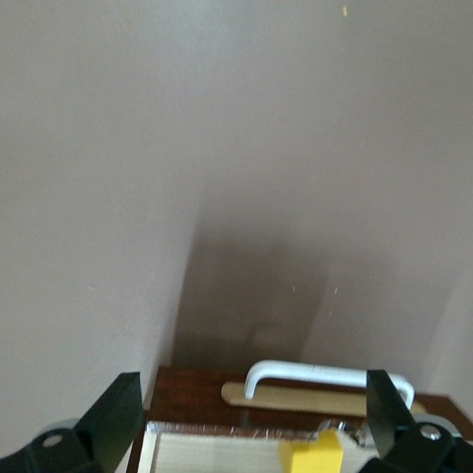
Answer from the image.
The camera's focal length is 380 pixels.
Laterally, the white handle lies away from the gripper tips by 0.004 m right.
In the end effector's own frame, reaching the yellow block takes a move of 0.050 m right, 0.155 m down and 0.159 m forward.
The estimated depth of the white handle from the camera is 0.333 m.
